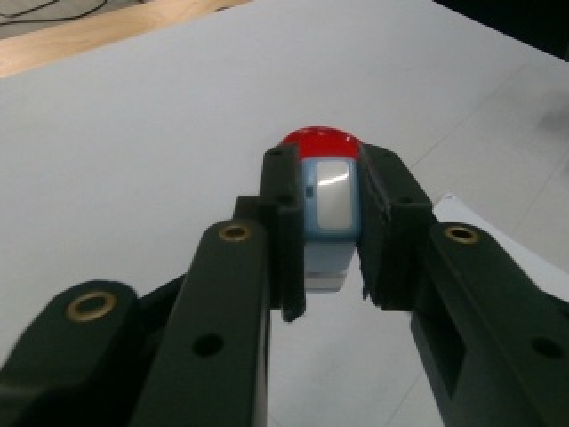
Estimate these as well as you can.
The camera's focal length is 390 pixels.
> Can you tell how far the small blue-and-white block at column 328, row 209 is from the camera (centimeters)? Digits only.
10.4
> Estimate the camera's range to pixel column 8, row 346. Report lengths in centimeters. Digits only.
19.6
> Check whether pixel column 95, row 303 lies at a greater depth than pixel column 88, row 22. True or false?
false
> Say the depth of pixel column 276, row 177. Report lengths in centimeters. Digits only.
9.9
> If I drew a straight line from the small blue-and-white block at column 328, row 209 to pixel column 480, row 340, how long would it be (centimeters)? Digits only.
5.5
